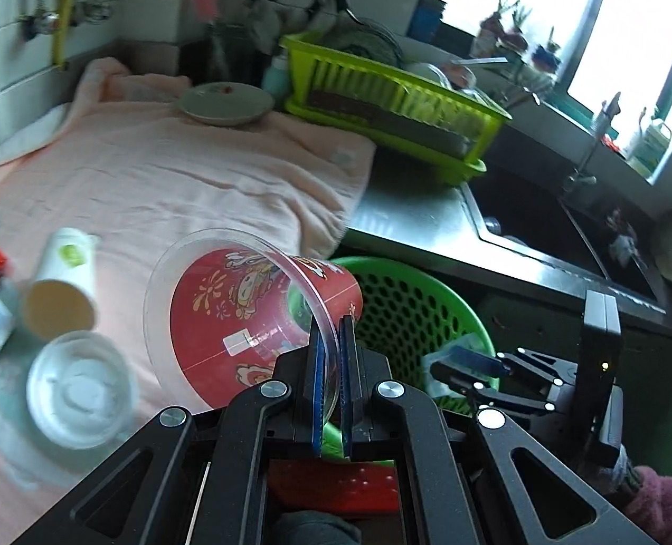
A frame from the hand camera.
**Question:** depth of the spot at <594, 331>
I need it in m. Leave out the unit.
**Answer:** 0.143

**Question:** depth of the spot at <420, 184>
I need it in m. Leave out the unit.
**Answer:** 0.558

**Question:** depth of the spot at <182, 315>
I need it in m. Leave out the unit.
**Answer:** 0.154

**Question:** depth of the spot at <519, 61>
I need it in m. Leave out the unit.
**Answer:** 0.650

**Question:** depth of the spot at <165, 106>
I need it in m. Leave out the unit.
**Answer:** 0.483

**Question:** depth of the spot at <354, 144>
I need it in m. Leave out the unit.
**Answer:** 0.489

